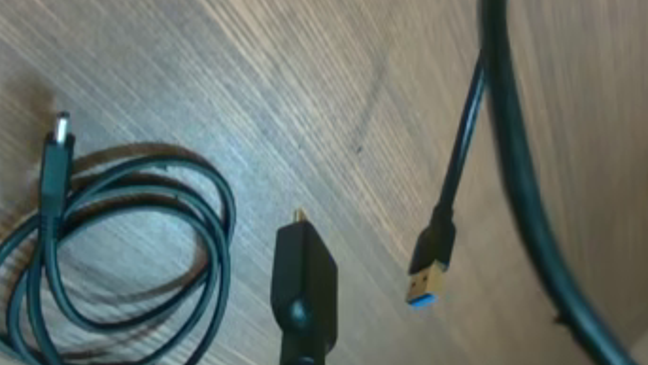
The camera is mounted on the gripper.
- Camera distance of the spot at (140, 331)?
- around 0.330 meters
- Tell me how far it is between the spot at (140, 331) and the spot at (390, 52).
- around 0.203 meters
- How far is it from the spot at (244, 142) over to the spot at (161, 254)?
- around 0.072 meters
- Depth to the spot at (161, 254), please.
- around 0.311 meters
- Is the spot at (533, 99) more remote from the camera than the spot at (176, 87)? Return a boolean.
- true
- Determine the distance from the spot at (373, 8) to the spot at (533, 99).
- around 0.172 meters
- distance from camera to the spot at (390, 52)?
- around 0.331 meters
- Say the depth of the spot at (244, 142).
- around 0.306 meters
